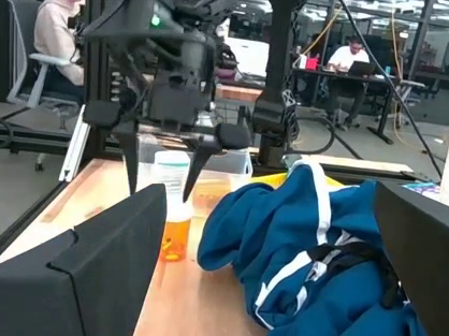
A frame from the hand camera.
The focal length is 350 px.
The gap between the jaw tips and the cloth located at 294,236 is about 228 millimetres.
The bottle located at 173,160 is located 424 millimetres from the end effector's fingertips.
